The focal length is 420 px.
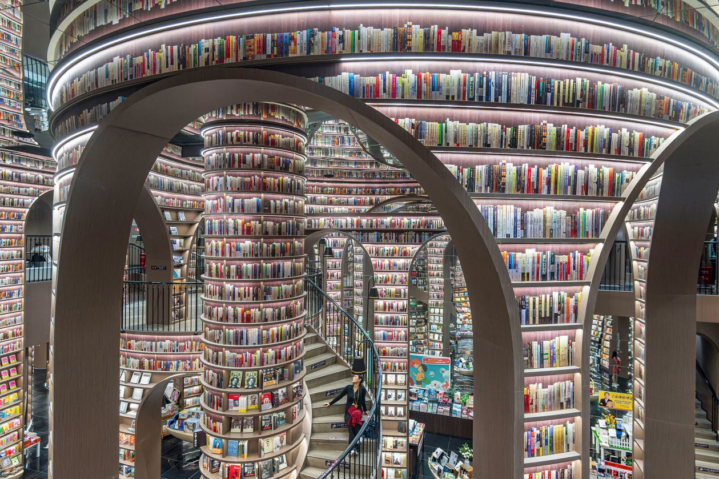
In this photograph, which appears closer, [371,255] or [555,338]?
[555,338]

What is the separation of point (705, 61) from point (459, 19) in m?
2.00

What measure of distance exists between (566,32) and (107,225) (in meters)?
3.45

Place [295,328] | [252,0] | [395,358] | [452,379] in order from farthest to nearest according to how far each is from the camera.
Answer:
[452,379] > [395,358] > [295,328] > [252,0]

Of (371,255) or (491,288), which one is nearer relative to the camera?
(491,288)

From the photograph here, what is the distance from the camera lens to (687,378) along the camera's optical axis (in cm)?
441

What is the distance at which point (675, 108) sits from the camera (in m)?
2.90

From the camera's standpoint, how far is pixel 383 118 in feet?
7.51

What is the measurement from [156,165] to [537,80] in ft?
22.4

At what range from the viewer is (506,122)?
2.59m

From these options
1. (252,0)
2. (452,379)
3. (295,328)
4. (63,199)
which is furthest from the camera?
(452,379)

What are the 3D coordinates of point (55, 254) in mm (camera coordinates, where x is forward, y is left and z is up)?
(3189, 2359, -121)

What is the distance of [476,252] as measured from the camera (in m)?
2.53

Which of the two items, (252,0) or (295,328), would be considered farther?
(295,328)

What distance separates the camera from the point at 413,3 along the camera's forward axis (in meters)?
2.31

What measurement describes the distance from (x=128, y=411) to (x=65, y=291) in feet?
15.3

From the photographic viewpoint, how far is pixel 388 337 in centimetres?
903

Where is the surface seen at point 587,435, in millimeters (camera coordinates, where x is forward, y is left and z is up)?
(2724, -1487, -1285)

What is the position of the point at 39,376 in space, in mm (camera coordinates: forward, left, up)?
(12462, 9763, -4181)

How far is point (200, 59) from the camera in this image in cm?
249

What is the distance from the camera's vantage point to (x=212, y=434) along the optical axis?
5.12m

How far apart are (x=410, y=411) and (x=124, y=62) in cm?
1035

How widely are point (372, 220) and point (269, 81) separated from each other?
7.39 metres
